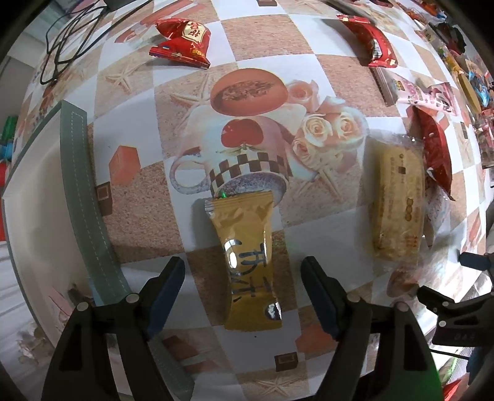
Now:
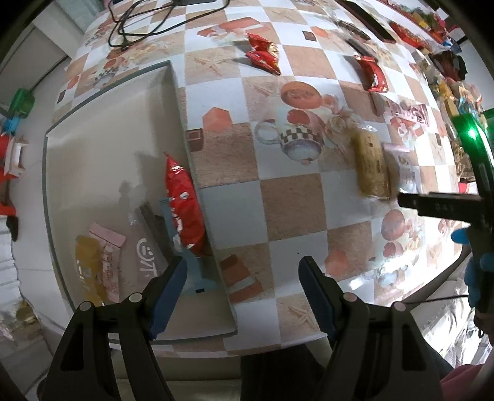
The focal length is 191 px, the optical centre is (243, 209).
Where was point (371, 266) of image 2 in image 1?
hidden
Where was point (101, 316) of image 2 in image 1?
on the gripper
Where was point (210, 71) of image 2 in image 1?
[119, 90]
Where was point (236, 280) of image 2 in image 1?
[184, 356]
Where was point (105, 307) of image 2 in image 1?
on the gripper
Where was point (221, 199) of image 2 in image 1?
[144, 277]
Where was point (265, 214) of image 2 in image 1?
[201, 296]
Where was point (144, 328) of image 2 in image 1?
on the gripper
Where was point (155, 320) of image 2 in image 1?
on the gripper
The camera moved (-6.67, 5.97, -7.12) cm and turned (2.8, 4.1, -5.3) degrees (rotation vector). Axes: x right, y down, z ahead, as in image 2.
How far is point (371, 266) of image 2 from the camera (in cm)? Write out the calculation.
Match in image 1: hidden, so can't triangulate
Estimated depth ~ 19.5 cm
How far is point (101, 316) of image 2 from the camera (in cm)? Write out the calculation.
Match in image 1: it moves with the camera, so can't triangulate
Estimated depth ~ 5.6 cm
